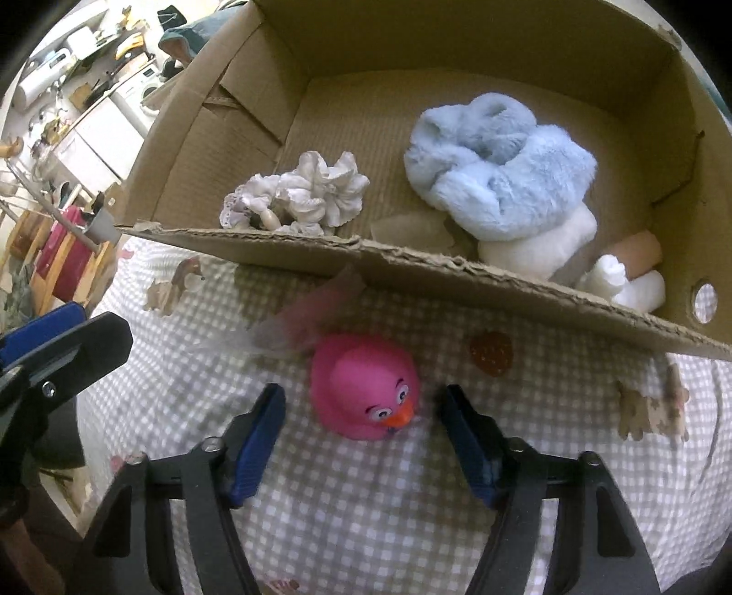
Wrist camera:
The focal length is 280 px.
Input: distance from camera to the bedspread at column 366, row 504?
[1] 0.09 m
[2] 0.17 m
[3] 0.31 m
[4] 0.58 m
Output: [1]
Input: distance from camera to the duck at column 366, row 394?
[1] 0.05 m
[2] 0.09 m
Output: [2]
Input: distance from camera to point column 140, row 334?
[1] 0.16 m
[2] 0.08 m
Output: [1]
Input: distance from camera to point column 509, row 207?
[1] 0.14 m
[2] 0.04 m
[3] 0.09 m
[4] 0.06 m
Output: [3]
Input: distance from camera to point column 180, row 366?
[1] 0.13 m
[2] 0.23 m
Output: [1]
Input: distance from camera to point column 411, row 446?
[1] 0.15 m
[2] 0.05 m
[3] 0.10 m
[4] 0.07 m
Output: [3]
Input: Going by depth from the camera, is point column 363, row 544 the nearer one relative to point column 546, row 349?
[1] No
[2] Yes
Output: [2]
